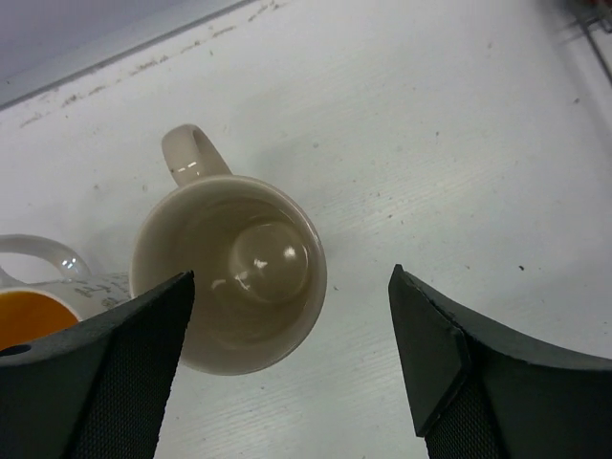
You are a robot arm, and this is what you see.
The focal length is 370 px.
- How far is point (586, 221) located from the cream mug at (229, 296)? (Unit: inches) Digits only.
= 11.2
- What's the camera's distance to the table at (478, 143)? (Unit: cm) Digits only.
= 30.1
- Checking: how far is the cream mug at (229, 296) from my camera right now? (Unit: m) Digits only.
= 0.273
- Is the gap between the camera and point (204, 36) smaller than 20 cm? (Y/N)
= N
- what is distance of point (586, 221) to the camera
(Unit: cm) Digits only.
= 29.3
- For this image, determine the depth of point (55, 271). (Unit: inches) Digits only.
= 12.6
